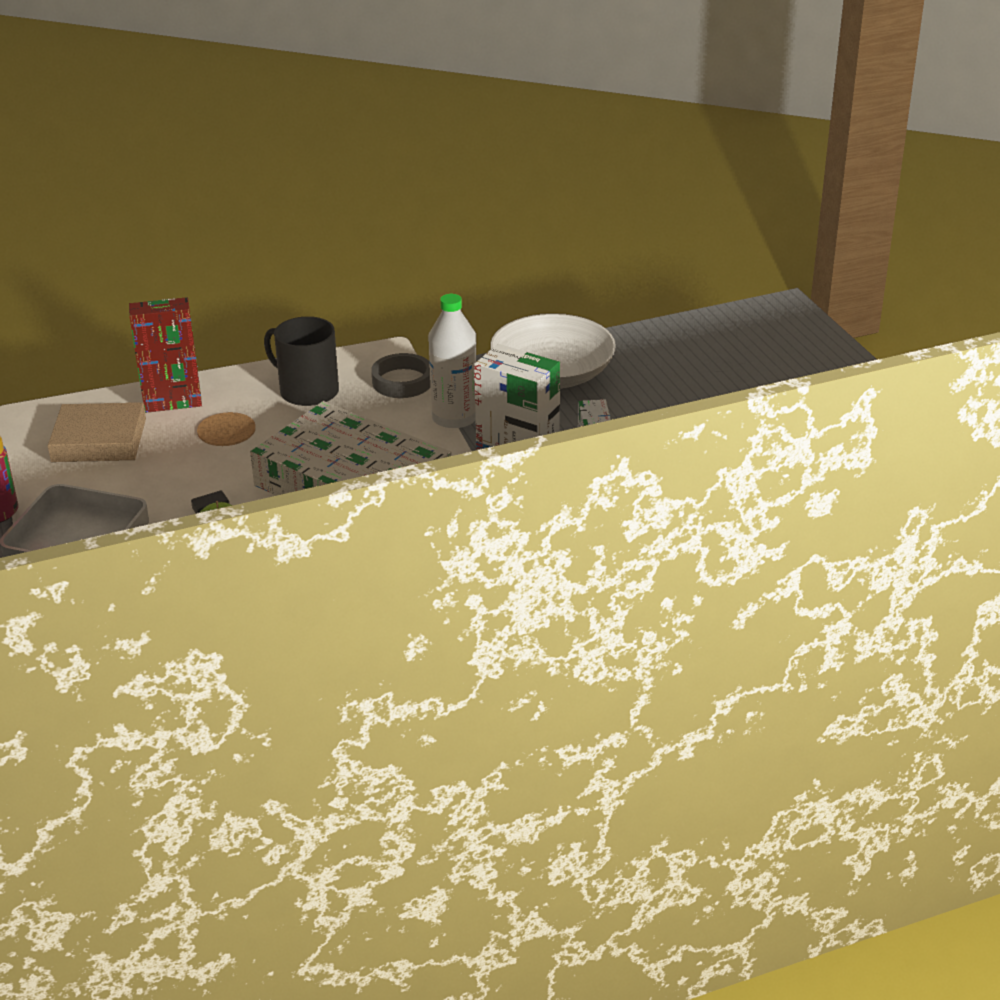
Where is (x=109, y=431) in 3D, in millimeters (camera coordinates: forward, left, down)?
(2435, 561, -98)

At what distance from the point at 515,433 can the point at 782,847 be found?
2.230ft

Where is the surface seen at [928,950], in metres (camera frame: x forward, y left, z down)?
(2.517, -0.637, 0.669)

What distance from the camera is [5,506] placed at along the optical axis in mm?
2295

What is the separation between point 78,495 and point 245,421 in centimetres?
28.7

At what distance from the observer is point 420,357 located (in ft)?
8.551

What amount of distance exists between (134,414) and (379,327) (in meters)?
1.614

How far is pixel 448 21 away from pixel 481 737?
371.1cm

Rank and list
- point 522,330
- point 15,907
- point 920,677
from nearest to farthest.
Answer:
point 15,907
point 920,677
point 522,330

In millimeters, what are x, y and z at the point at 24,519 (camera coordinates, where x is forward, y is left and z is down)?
(2277, 639, 26)

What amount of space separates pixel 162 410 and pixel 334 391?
258 millimetres

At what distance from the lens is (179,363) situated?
2493mm

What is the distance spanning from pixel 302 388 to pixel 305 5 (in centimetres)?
321.5

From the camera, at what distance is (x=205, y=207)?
457.8cm

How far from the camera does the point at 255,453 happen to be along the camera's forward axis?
2334mm

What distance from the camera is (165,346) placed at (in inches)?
97.35

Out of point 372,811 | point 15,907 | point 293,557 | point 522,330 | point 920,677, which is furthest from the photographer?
point 522,330

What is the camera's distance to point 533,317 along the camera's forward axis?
2.658 m

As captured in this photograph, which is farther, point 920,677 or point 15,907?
point 920,677

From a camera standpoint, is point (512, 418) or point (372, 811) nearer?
point (372, 811)

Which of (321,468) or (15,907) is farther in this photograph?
(321,468)

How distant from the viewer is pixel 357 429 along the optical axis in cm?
237.8

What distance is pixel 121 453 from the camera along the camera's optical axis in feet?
7.940
